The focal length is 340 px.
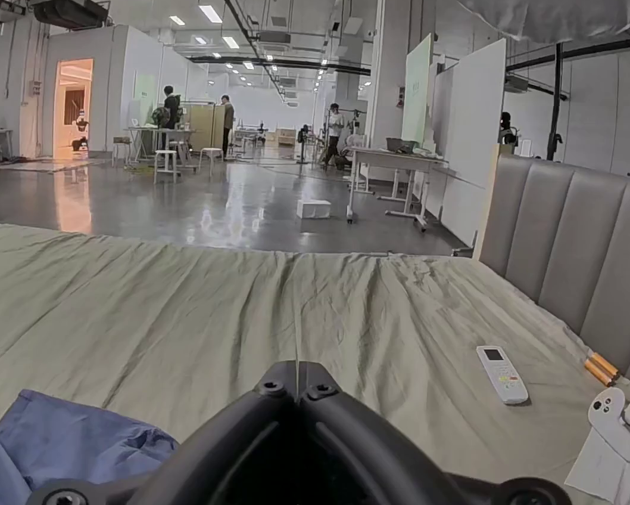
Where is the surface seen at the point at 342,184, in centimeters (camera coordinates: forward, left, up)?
(546.3, -45.0, 111.0)

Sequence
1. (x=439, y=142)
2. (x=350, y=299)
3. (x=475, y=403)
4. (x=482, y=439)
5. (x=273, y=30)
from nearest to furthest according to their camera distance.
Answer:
(x=482, y=439) → (x=475, y=403) → (x=350, y=299) → (x=439, y=142) → (x=273, y=30)

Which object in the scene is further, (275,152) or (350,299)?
(275,152)

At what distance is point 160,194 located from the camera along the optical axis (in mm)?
3822

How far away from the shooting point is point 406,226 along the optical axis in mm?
3390

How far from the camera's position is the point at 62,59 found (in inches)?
200.57

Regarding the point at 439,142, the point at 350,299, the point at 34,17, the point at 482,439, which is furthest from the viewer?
the point at 34,17

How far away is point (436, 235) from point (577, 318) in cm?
268.9

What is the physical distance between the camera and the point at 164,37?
6.36 m

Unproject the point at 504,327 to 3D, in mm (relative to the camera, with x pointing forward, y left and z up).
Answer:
(638, -400, -165)

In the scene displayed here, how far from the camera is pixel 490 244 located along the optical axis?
96.1cm

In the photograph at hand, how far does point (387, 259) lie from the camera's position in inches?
38.85

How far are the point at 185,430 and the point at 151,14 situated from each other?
28.096 ft

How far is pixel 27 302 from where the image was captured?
1.656 ft

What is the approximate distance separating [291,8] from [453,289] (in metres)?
8.00

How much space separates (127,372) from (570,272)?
875mm

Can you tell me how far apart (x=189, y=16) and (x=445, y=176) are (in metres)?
6.82

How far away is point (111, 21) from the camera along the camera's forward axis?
5211mm

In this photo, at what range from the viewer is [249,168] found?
614.0cm

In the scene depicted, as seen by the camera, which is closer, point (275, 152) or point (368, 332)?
point (368, 332)

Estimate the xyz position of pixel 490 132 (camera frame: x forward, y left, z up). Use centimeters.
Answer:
(235.3, -141.0, 92.1)

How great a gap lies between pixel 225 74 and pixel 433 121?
491.0cm

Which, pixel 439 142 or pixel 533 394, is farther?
pixel 439 142
